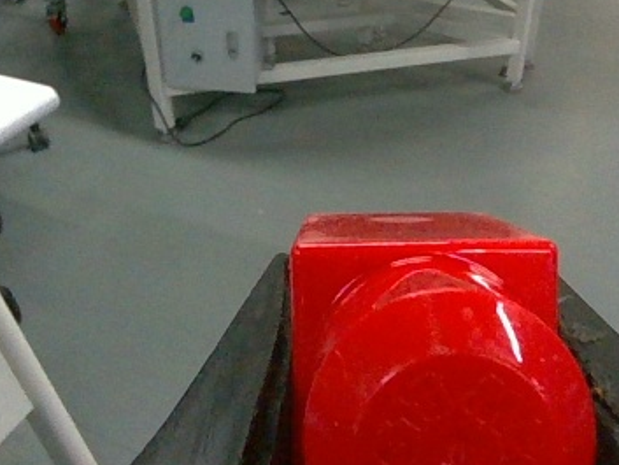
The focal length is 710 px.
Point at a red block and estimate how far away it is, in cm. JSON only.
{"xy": [442, 406], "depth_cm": 6.4}
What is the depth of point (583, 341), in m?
0.08
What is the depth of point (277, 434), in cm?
7.6
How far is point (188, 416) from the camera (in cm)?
6.9
